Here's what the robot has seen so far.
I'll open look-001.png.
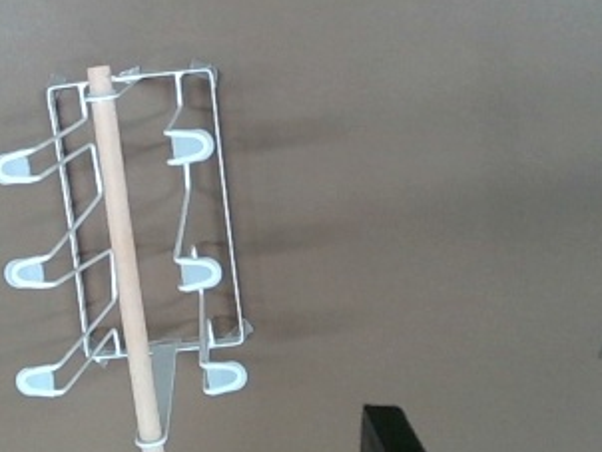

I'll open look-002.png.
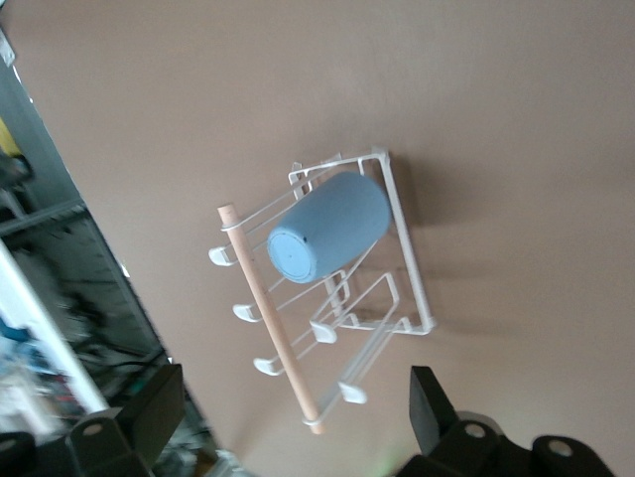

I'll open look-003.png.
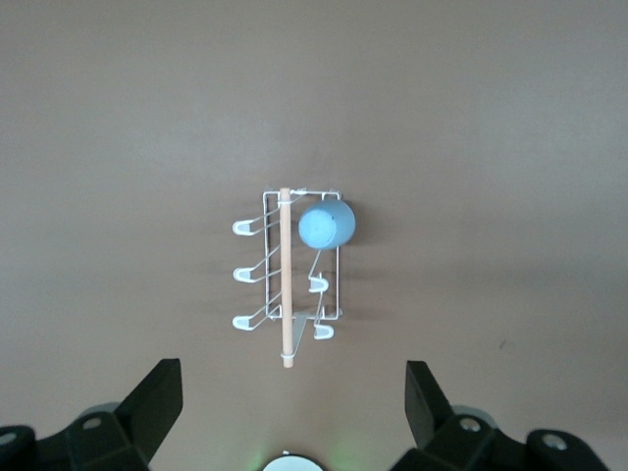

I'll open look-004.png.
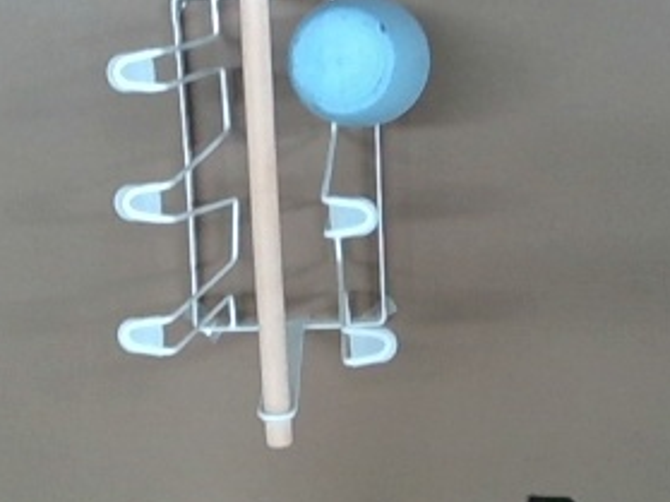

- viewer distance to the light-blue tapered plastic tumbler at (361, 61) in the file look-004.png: 0.45 metres
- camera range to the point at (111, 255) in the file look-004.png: 0.65 metres
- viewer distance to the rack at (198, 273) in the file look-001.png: 0.48 metres
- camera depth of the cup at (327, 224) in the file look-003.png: 0.51 metres
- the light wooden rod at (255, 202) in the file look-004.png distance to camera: 0.46 metres
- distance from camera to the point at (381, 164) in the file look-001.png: 0.64 metres
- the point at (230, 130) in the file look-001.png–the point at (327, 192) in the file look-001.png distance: 0.09 metres
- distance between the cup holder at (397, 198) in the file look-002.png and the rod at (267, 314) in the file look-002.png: 0.19 metres
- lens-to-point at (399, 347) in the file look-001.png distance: 0.68 metres
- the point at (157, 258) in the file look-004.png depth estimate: 0.65 metres
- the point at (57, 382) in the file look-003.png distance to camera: 0.79 metres
